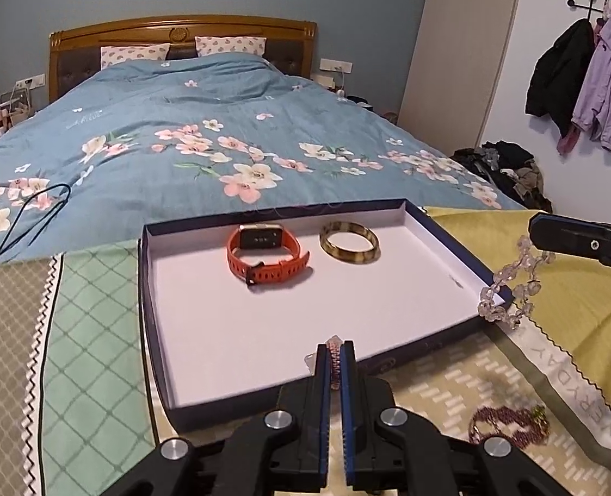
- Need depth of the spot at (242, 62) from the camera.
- About 1681 millimeters from the camera.
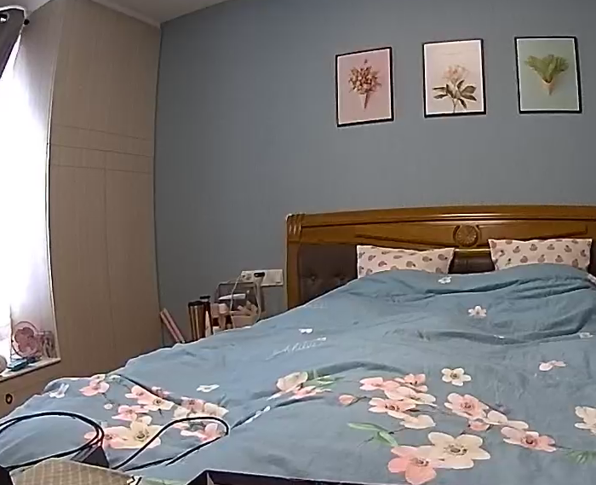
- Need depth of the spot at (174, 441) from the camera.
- About 880 millimeters from the camera.
